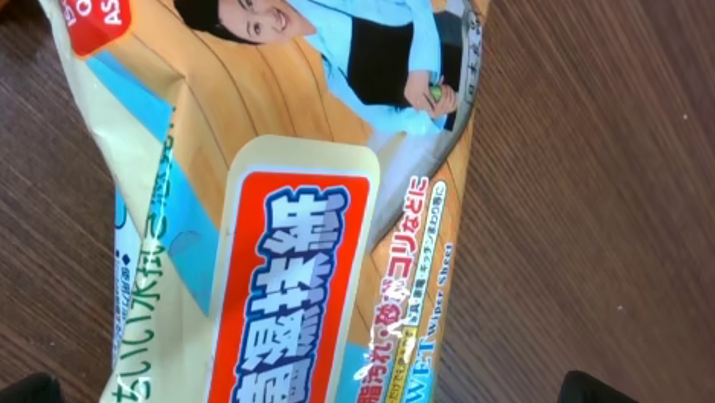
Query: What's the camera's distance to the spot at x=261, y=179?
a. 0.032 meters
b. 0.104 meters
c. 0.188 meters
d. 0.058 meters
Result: b
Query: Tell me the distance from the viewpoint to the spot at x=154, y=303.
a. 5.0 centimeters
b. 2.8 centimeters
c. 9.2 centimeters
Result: c
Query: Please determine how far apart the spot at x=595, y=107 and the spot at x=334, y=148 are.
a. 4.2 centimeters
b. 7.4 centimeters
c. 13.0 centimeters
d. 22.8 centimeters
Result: c
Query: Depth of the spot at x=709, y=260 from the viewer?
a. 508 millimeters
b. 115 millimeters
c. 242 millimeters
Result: c
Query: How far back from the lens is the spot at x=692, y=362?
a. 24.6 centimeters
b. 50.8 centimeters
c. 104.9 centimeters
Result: a
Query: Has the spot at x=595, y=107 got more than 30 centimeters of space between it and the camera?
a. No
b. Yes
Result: a
